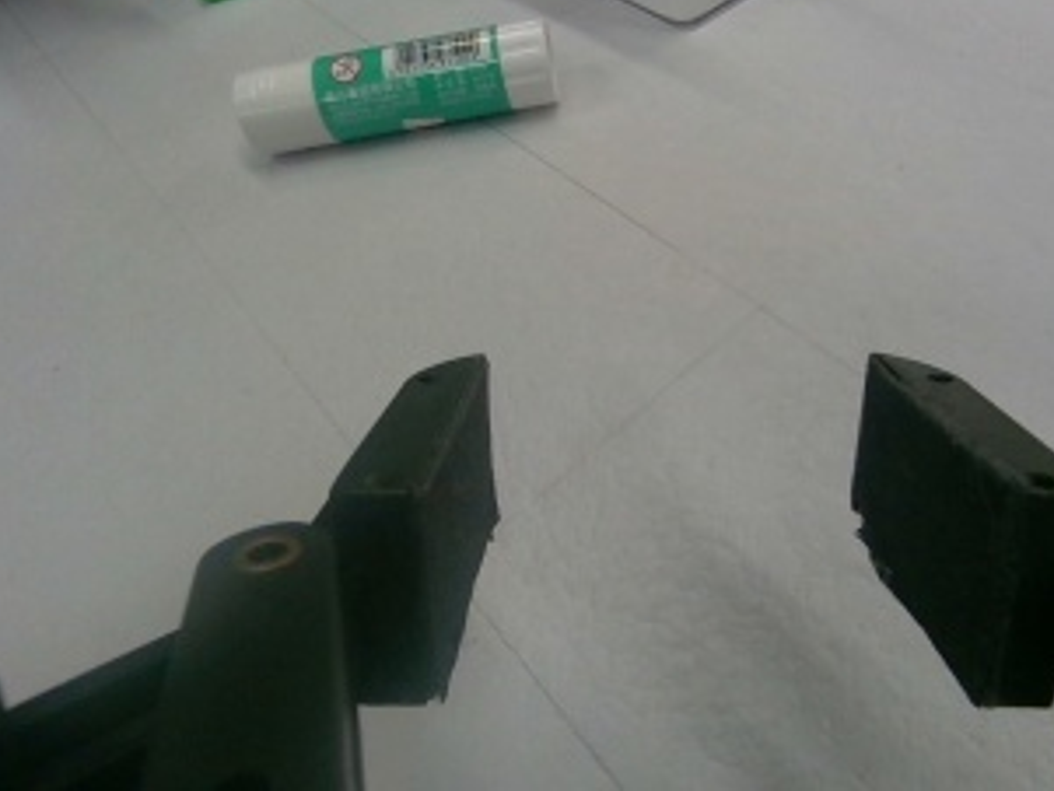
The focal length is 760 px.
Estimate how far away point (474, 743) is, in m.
0.14
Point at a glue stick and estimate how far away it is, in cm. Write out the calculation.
Pixel: (369, 92)
Opposite edges: (241, 116), (547, 59)
Apparent span = sqrt((547 - 241)**2 + (116 - 59)**2) = 311 px
Real span ~ 9.4 cm
Distance from the camera = focal length * real span / apparent span = 760 * 9.4 / 311 = 23.0 cm
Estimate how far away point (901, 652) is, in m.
0.13
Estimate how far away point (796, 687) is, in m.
0.13
